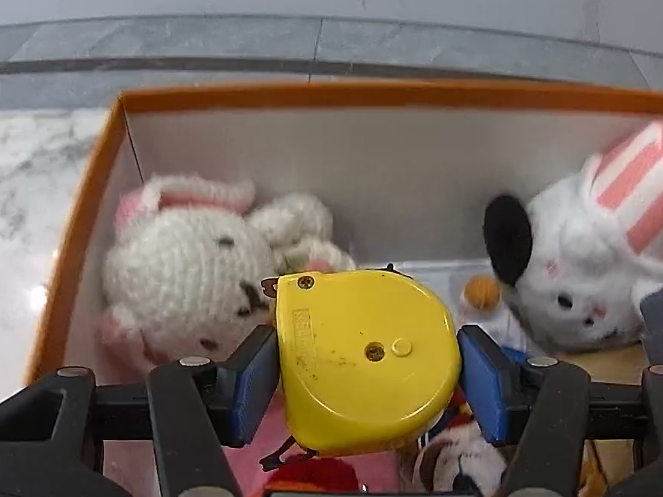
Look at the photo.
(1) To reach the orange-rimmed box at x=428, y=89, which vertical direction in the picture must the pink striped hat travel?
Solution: Up.
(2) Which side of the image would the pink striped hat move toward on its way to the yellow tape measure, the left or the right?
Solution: Left.
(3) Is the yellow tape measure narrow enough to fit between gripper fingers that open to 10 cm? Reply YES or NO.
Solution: YES.
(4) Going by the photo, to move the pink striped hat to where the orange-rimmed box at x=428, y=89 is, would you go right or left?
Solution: Left.
